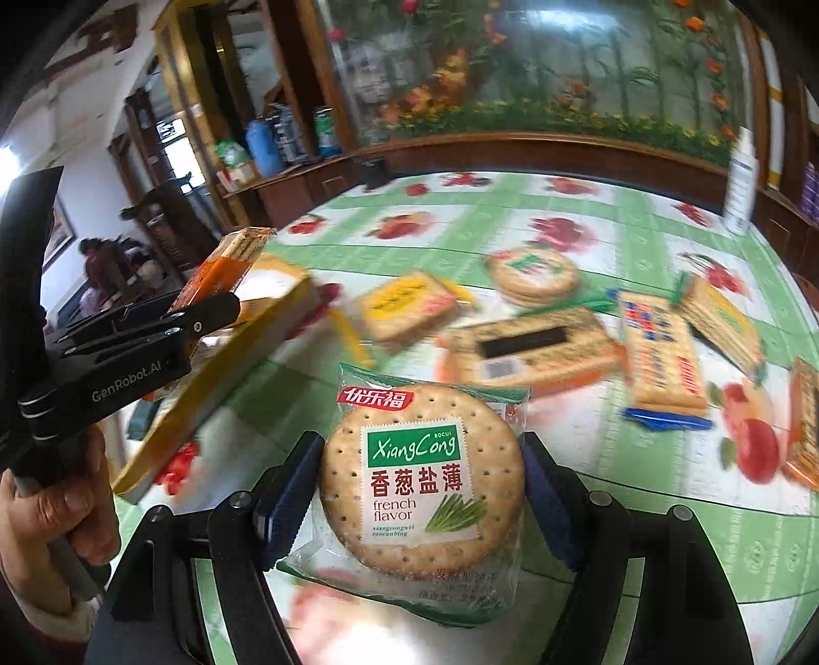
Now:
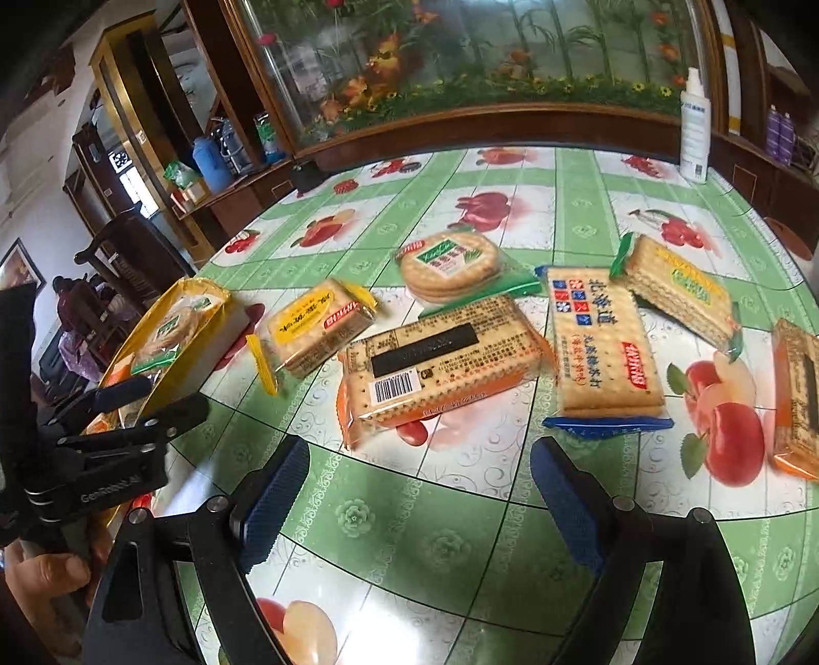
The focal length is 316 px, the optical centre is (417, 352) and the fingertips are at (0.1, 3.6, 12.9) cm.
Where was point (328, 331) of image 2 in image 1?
[431, 315]
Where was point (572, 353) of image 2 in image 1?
[642, 359]
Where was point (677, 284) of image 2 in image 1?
[721, 318]
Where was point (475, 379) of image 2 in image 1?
[568, 371]
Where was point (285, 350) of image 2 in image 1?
[378, 327]
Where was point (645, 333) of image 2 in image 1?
[695, 353]
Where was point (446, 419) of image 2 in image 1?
[539, 402]
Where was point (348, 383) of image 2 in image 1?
[450, 363]
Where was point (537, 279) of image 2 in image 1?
[607, 299]
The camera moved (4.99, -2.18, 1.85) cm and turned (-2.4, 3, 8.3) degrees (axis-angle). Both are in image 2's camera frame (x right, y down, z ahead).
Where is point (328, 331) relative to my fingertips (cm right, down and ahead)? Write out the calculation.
Match in image 1: (431, 315)
Lens distortion: small
Corrected for the turn = (431, 315) rotated by (2.4, -3, -8.3) degrees = (408, 301)
Disparity in x = 408 - 328 = 80 px
Pixels from centre = 408 - 417 = -9 px
Depth = (focal length * move right - pixels from centre * move ahead) / disparity = (316 * 4.99 - (-9) * 1.85) / 80 = (1576.84 - (-16.65)) / 80 = 1593.49 / 80 = 19.9 cm
Right of the camera ~ -5.8 cm
Down from the camera ~ -1.4 cm
Offset = (right, down, depth) - fingertips = (-5.8, -1.4, 19.9) - (0.1, 3.6, 12.9) = (-5.9, -5.0, 7.0) cm
Would closing now pinch that exact spot? no
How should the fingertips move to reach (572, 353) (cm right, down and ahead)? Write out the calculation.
Match in image 1: (642, 359)
Lens distortion: too large to triangulate
Depth ~ 14.5 cm
Right of the camera ~ 7.8 cm
Down from the camera ~ 0.0 cm
Offset = (right, down, depth) - fingertips = (7.8, 0.0, 14.5) - (0.1, 3.6, 12.9) = (7.7, -3.6, 1.6) cm
Would closing now pinch that exact spot? no
